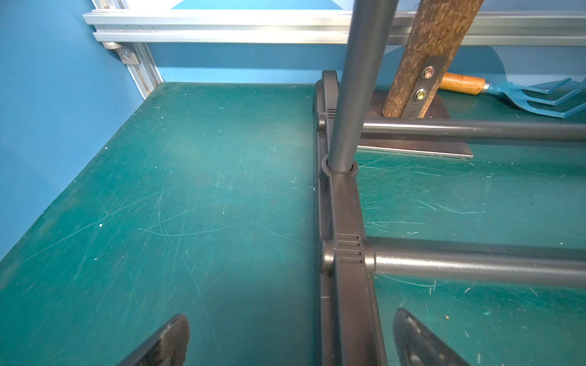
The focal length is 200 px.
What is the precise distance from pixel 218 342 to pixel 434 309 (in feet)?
0.501

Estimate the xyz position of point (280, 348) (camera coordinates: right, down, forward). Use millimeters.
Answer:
(-6, 91, 133)

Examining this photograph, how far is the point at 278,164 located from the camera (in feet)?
0.765

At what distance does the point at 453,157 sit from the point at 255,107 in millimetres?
262

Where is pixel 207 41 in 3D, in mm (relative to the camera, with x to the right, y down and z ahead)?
(-119, -217, 302)

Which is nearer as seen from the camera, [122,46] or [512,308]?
[512,308]

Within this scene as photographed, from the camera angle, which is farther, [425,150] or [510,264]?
[425,150]

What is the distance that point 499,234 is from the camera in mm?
180

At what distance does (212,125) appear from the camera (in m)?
0.281

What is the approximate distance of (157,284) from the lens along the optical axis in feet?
0.523

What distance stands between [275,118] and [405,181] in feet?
0.602

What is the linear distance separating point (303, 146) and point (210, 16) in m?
0.216

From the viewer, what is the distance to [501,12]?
25.7cm

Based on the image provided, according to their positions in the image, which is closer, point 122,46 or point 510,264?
point 510,264

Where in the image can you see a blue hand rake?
(516, 95)

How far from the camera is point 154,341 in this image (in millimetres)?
74

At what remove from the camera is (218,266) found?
166 mm

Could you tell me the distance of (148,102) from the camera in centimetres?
32.3
